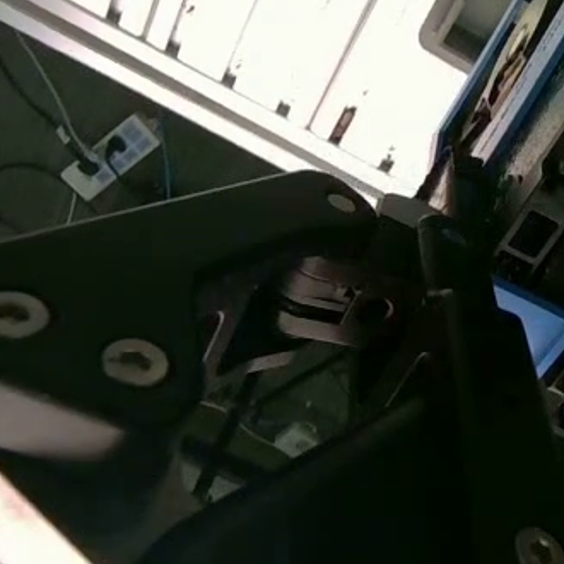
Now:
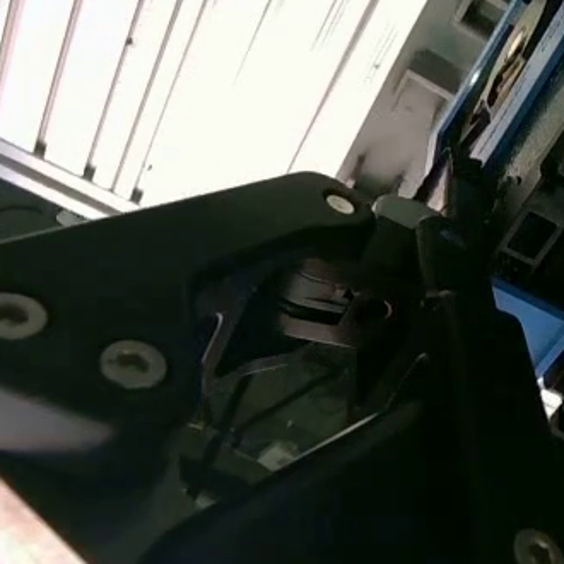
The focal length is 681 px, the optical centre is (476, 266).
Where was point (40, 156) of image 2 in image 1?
out of view
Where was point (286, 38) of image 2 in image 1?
out of view
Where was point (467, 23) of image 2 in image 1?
out of view
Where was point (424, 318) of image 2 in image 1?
on the gripper
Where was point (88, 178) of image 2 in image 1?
[112, 26]
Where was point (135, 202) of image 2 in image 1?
[171, 59]
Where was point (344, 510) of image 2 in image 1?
on the gripper
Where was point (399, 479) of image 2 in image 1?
on the gripper
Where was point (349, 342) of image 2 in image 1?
on the gripper
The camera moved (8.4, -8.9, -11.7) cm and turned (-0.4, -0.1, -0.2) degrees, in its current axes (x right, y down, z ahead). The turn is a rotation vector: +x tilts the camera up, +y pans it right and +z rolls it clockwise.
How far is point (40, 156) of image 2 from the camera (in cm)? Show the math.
In image 1: out of view, so can't triangulate
Estimated depth ≈ 54.7 cm
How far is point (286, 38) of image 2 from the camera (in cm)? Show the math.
In image 1: out of view, so can't triangulate
Estimated depth ≈ 49.3 cm
